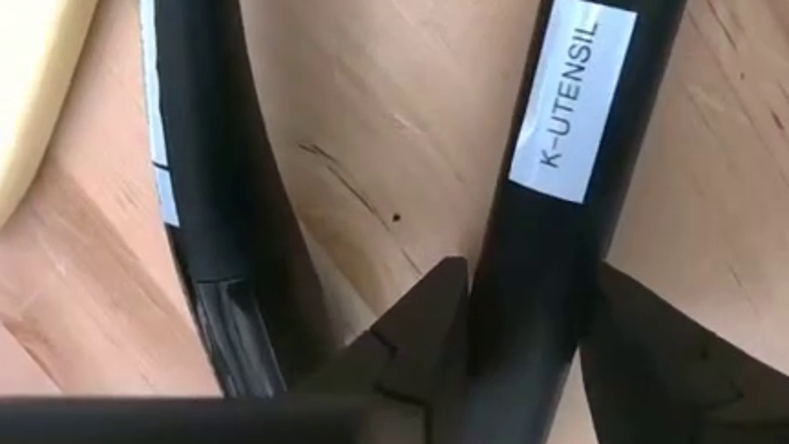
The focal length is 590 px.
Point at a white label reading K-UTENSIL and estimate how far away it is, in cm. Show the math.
Pixel: (583, 95)
Opposite edges: (545, 193), (596, 5)
Apparent size = √((596 − 545)² + (193 − 5)²) = 195 px
Physical size ≈ 2.7 cm
Depth = focal length × physical size / apparent size = 590 × 2.7 / 195 = 8.2 cm
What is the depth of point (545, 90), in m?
0.083
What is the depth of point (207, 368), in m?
0.135
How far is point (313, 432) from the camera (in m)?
0.034
